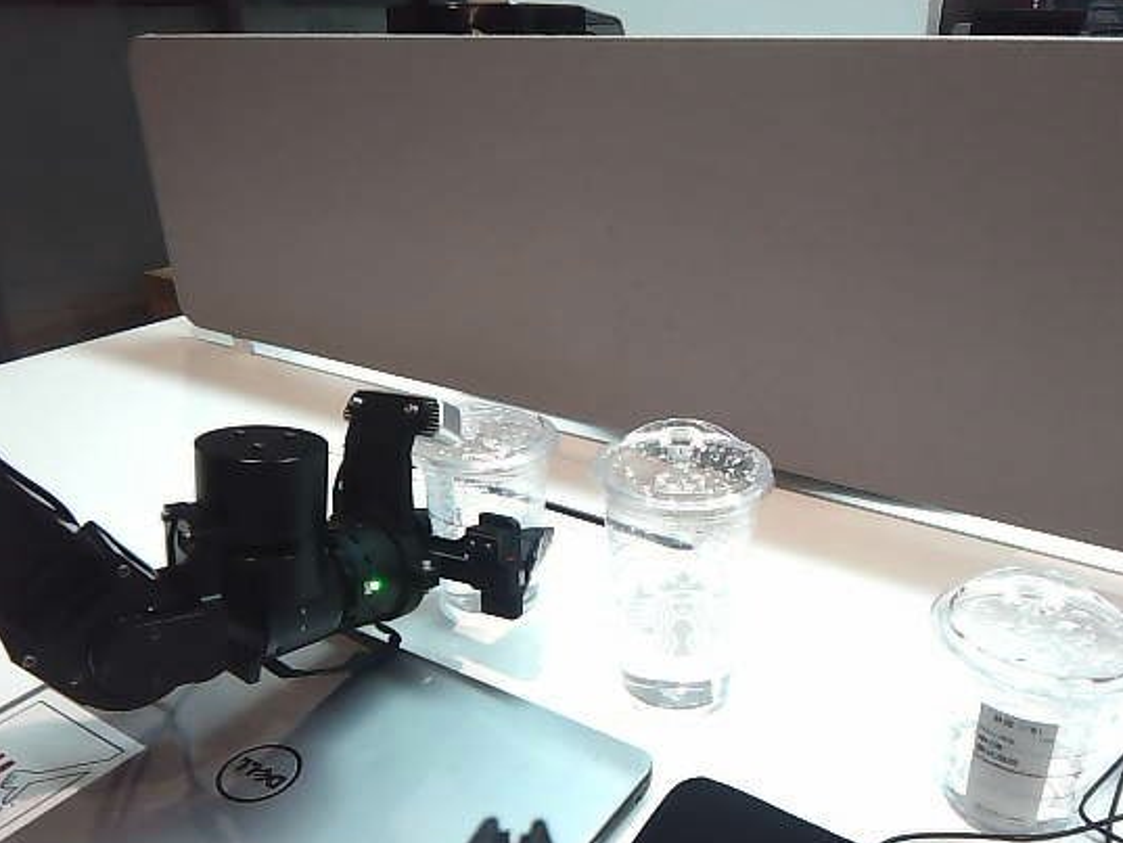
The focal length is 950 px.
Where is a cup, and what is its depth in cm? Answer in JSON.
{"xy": [682, 482], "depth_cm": 48.5}
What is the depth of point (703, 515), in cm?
47.2
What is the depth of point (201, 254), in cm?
112.4
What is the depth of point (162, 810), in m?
0.457
